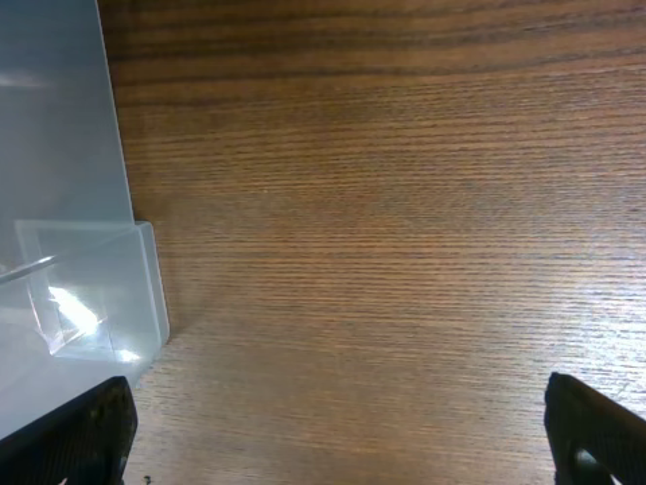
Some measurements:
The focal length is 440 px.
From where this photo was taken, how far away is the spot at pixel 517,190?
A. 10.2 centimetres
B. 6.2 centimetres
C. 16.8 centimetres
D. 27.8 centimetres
C. 16.8 centimetres
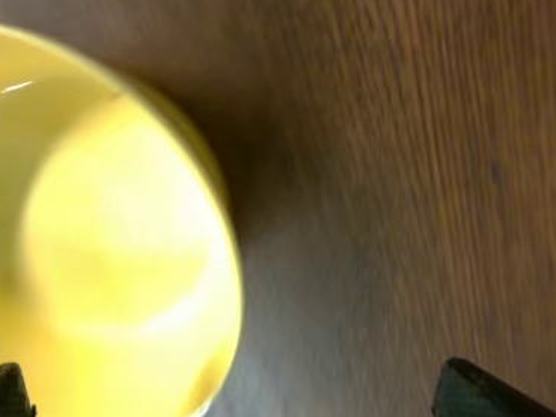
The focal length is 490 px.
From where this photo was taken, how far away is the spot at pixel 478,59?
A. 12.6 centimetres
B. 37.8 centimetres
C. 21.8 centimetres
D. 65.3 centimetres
A. 12.6 centimetres
